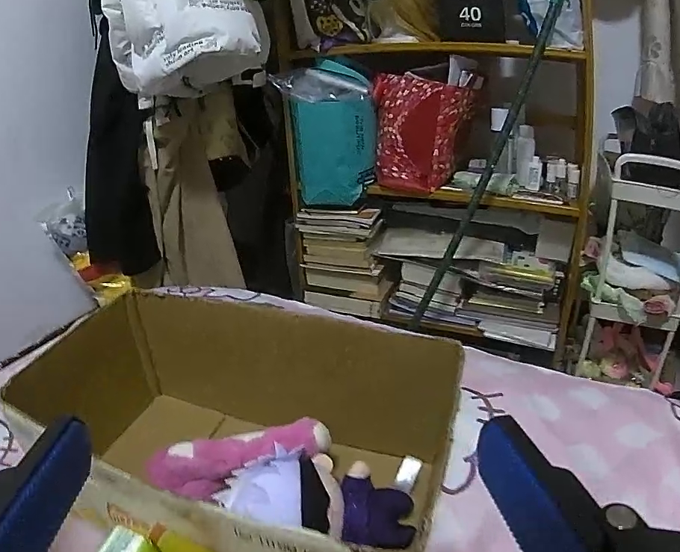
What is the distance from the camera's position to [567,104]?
3.261 ft

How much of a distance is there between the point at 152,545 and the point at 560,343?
1.00m

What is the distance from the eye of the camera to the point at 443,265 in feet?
2.99

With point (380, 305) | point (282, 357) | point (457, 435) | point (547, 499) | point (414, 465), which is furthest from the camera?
point (380, 305)

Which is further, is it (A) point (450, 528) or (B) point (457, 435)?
(B) point (457, 435)

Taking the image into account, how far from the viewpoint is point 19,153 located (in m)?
0.96

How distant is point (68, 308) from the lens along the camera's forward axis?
1.19m

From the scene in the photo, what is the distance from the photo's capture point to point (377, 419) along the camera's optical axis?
0.30 m

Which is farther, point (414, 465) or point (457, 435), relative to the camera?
point (457, 435)

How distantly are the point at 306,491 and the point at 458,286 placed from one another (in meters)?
0.92

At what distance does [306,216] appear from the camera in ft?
3.61

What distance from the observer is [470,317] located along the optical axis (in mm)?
1083

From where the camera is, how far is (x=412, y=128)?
3.109ft

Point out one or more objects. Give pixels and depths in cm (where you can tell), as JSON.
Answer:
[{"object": "pink-and-white plush toy", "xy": [227, 452], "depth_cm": 25.0}, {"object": "open brown cardboard box", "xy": [257, 426]}]

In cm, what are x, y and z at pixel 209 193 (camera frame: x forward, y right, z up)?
(109.7, -31.9, 20.7)

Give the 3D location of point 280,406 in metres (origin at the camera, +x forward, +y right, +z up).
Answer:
(0.328, -0.042, -0.096)

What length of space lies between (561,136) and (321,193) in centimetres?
61.9

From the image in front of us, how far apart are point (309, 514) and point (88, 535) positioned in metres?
0.16
